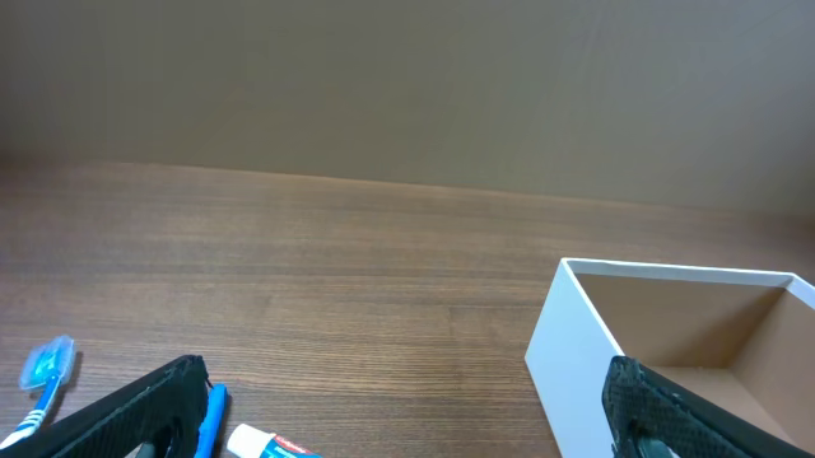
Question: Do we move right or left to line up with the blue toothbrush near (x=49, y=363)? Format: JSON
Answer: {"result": "left"}

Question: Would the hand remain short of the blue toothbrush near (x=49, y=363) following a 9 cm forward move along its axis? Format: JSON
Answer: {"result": true}

